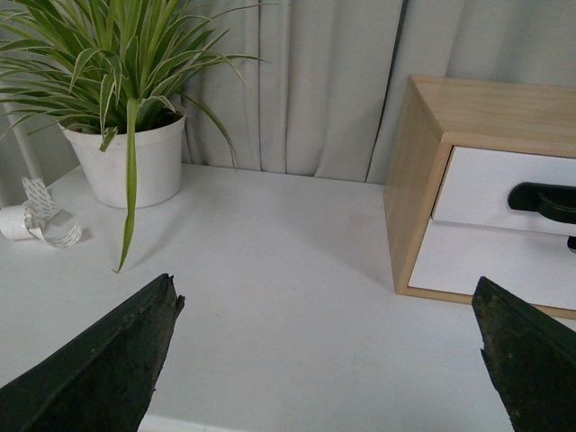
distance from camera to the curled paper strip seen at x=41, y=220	20 in
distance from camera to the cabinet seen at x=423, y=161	15 in
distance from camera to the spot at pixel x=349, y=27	21 in
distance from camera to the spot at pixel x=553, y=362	3 in
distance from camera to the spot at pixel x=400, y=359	14 in
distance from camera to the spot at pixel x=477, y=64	21 in
